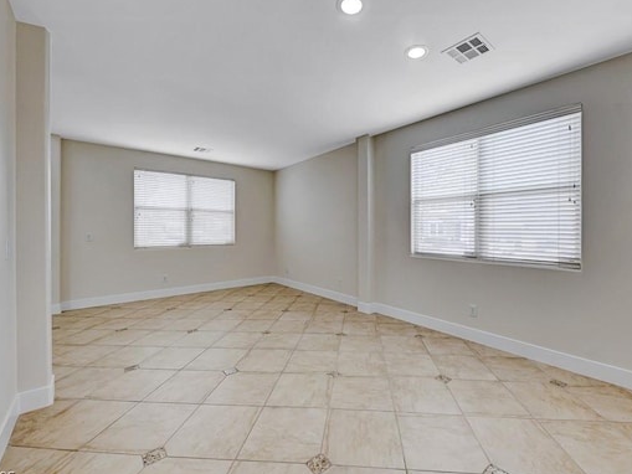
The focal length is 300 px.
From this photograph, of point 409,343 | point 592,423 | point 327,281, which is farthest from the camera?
point 327,281

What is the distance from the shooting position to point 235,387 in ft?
7.94

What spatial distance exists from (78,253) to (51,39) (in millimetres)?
3556

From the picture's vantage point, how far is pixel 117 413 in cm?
216

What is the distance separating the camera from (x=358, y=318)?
4.12m

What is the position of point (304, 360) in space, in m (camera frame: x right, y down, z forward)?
(-0.08, 1.14, 2.86)

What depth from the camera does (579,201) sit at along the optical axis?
2287 mm

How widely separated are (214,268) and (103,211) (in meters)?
2.01

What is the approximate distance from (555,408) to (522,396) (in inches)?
8.0

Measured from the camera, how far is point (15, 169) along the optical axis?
83.5 inches

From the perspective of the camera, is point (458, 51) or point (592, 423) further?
point (458, 51)

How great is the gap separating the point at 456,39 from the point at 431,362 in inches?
103

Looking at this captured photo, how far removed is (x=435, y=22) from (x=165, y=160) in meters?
5.07

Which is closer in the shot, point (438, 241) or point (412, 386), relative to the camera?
point (412, 386)

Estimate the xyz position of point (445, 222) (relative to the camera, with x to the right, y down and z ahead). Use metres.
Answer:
(1.53, -0.17, 3.38)

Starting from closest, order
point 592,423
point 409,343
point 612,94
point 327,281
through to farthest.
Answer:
point 592,423, point 612,94, point 409,343, point 327,281

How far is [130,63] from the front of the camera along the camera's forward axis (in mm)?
2510

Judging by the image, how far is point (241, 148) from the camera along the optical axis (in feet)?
16.3

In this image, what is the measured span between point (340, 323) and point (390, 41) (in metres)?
3.14

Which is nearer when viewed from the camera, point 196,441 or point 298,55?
point 196,441

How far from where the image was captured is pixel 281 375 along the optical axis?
2.58 metres

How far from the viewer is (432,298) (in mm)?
3528

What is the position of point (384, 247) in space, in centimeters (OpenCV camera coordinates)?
(99, 14, 415)
